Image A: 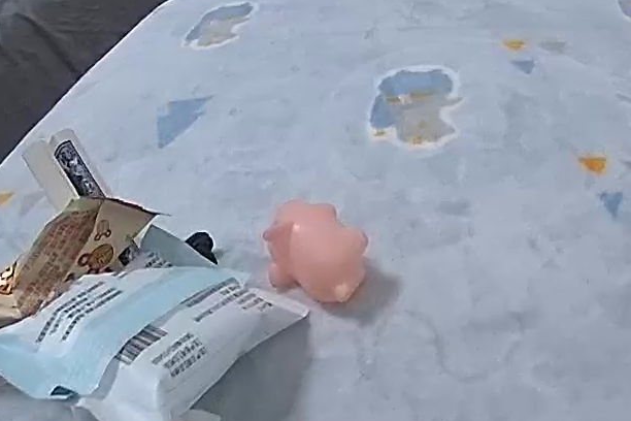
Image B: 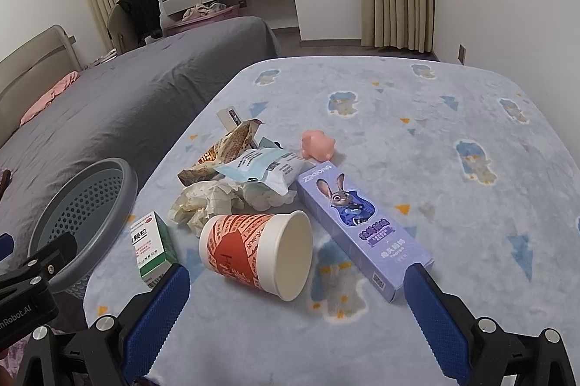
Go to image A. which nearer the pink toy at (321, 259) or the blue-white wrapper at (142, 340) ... the blue-white wrapper
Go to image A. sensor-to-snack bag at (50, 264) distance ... 23.9cm
